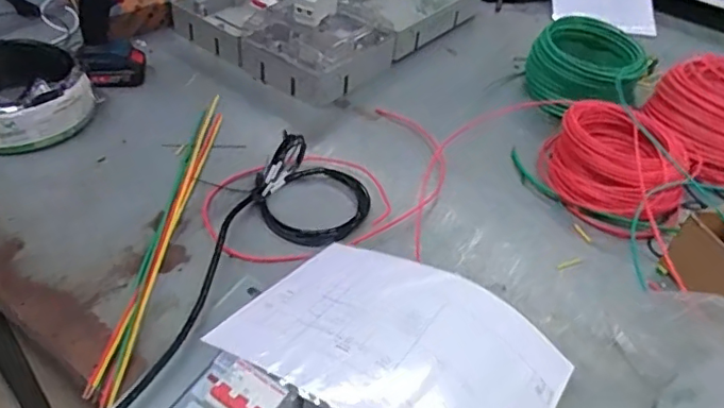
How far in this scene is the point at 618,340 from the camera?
662 millimetres

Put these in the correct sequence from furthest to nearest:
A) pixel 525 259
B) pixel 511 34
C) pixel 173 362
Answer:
pixel 511 34 → pixel 525 259 → pixel 173 362

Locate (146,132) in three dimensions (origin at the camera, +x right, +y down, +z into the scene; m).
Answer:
(-0.300, -0.100, 0.831)

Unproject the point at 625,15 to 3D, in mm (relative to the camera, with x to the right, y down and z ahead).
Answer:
(546, -391, 1225)

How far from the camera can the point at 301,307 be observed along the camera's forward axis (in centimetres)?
56.3

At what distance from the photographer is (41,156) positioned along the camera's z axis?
77.5 centimetres

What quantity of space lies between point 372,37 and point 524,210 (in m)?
0.379

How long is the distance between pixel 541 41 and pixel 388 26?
9.97 inches

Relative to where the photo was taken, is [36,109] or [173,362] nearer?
[173,362]

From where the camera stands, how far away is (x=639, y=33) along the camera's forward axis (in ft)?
3.932

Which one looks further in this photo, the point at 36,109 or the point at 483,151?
the point at 483,151

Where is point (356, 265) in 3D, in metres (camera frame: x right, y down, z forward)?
(-0.005, 0.063, 0.627)

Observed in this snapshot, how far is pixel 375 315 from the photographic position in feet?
1.833

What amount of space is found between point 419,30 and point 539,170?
354mm

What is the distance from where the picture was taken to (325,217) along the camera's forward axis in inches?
28.99

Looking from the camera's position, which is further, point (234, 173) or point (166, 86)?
point (166, 86)

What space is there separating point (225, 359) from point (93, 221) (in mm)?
306

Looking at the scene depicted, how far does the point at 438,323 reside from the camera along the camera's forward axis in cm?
56.0

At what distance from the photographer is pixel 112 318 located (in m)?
0.614

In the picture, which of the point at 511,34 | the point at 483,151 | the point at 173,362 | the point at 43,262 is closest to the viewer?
the point at 173,362

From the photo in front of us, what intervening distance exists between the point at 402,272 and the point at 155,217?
0.311 m

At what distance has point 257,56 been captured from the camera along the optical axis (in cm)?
92.9

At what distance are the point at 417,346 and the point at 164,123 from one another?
0.508m
